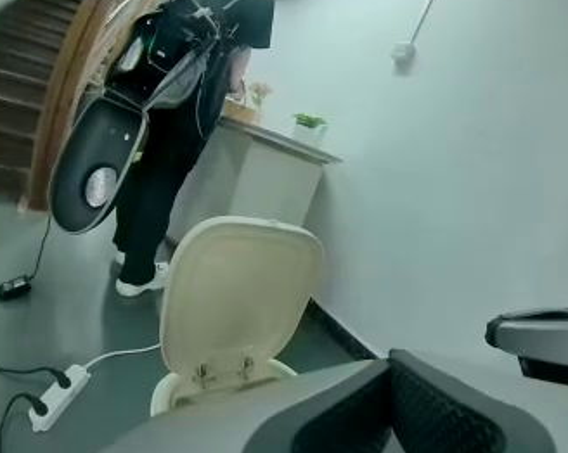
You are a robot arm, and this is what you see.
ok so the spot at pixel 387,147 and the lid at 238,291, which one is further away from the camera in this shot
=> spot at pixel 387,147
So which is further, the spot at pixel 279,215 or the spot at pixel 172,220?
=> spot at pixel 172,220
camera to the spot at pixel 435,156 distance pls
[inches]
=> 33.5
Please tell me the depth of the spot at pixel 257,87 as seen from the camera. [inches]
=> 64.6
distance camera the spot at pixel 229,305
[inches]
=> 13.9
So how far away from us is the spot at pixel 343,40 in this picture? [inches]
=> 55.0
